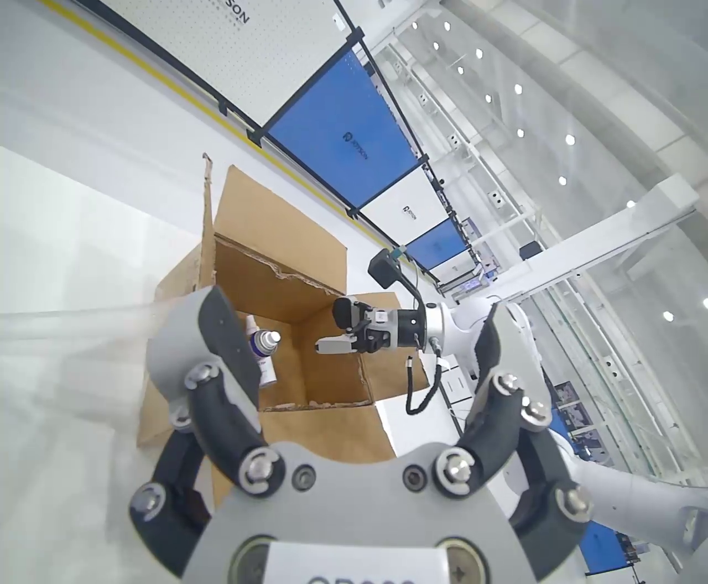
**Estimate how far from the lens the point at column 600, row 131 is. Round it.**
Around 166 inches.

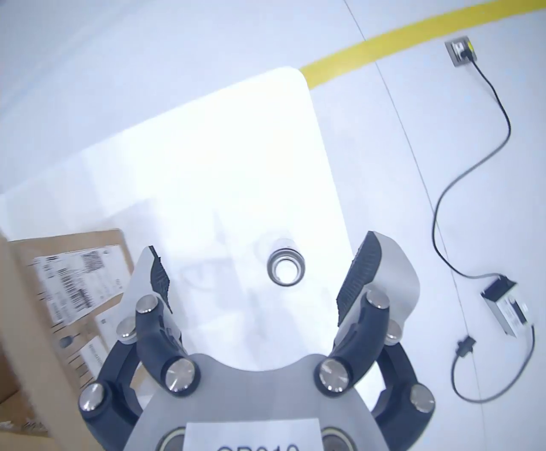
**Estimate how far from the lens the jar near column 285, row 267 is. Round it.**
Around 9 inches.

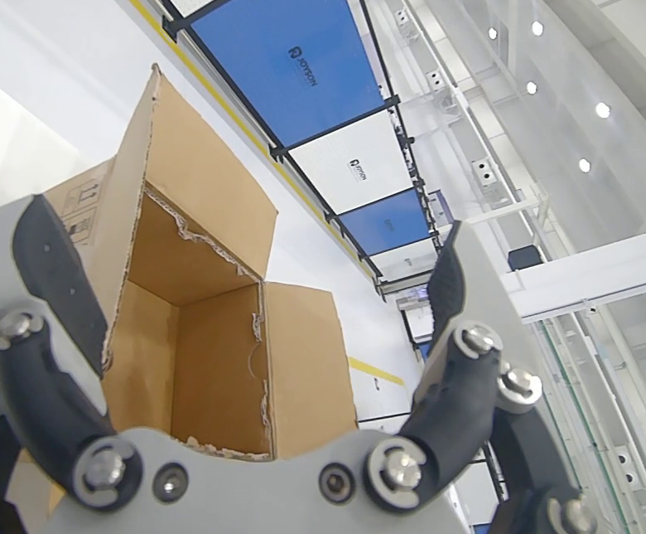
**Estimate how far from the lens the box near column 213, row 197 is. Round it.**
Around 19 inches.

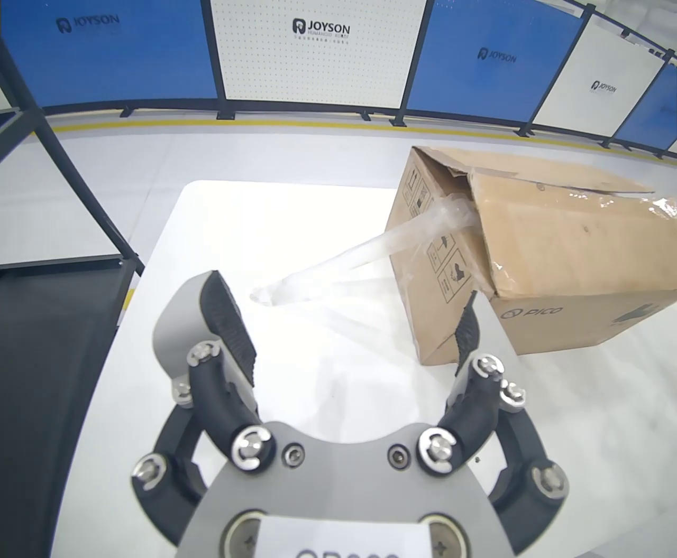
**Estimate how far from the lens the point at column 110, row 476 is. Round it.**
Around 8 inches.

